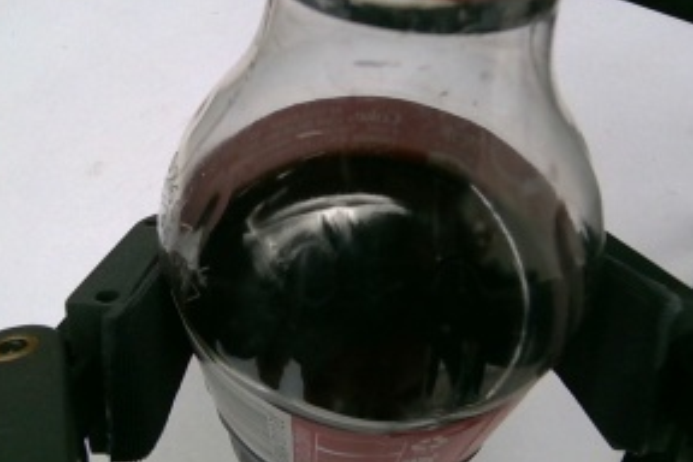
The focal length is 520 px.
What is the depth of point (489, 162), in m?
0.07
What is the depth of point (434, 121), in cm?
6.6
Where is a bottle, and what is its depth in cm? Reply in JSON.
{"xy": [378, 220], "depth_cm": 6.9}
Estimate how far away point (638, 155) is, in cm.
30.7
